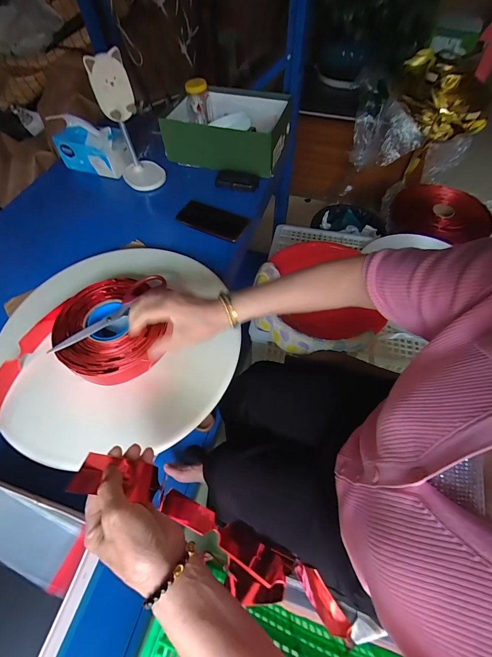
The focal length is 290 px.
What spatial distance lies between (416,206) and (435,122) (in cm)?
28.0

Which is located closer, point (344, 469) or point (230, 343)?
point (344, 469)

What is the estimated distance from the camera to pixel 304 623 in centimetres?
45.7

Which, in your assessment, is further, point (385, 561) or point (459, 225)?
point (459, 225)

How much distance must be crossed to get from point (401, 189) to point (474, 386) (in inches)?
49.75

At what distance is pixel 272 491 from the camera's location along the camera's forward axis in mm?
473

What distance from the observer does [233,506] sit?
1.650ft

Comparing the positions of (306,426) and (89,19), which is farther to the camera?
(89,19)

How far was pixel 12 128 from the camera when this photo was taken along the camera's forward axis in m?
1.113

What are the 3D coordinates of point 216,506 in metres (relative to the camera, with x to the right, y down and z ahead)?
(-0.053, 0.320, 0.524)

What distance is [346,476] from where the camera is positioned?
1.160ft

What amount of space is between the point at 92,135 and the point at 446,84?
1.181 metres

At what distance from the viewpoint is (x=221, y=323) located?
0.381m

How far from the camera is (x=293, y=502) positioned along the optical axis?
0.454 meters

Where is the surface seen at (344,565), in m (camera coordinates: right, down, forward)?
(0.135, 0.324, 0.399)

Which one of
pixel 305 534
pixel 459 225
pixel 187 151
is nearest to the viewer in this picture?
pixel 305 534

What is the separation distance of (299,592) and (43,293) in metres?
0.685

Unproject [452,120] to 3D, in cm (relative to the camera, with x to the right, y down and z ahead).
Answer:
(75.8, -76.2, 106.8)

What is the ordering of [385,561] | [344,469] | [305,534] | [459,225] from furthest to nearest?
[459,225], [305,534], [344,469], [385,561]

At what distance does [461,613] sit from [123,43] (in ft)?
5.023

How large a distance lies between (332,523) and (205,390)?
270mm

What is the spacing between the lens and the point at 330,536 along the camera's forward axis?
1.372ft

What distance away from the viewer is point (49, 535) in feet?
1.205
